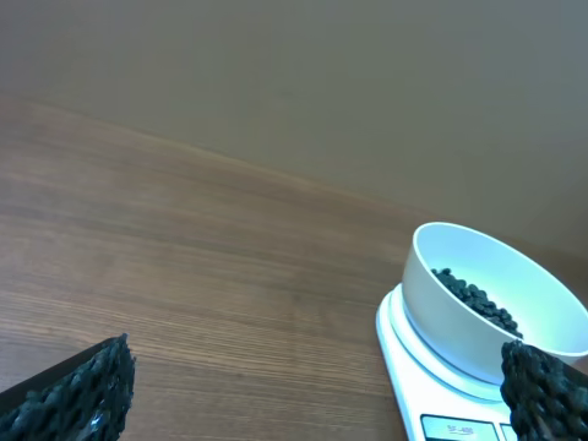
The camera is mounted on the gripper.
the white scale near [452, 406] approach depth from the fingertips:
142 mm
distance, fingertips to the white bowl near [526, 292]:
365 mm
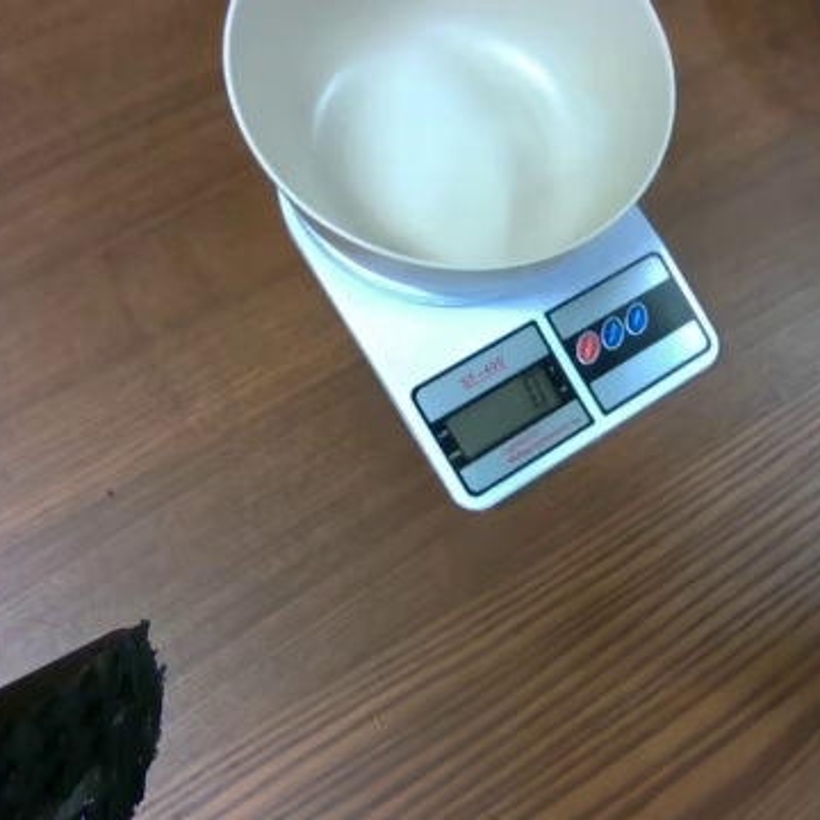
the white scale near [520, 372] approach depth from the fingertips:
241 mm
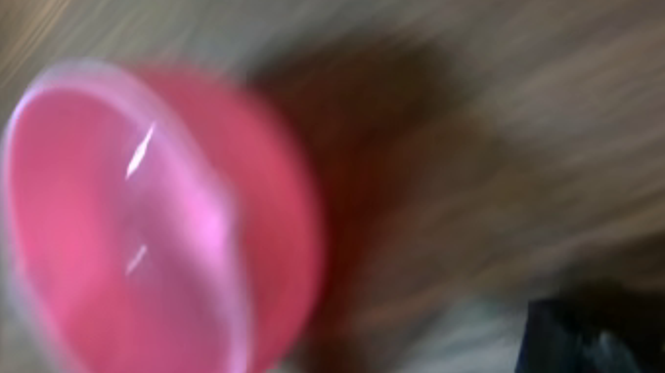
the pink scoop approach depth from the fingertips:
53 mm
